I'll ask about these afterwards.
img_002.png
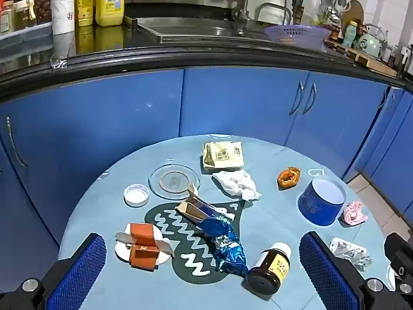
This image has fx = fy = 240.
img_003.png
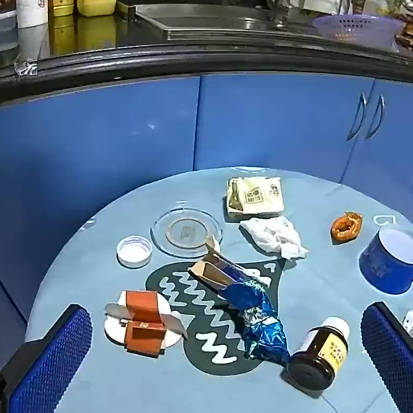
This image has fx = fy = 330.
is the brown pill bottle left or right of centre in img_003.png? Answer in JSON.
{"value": "right"}
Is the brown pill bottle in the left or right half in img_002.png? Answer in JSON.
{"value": "right"}
